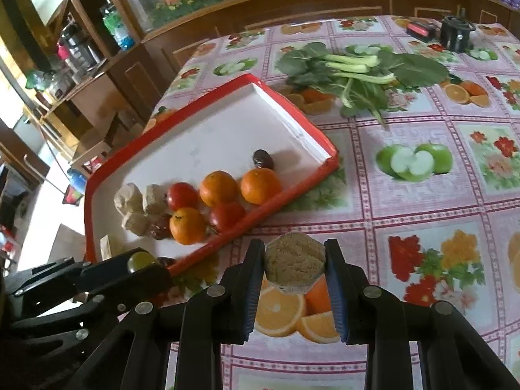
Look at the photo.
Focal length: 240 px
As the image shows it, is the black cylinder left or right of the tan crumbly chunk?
right
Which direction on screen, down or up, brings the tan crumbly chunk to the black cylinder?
up
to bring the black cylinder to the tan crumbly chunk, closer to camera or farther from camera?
closer
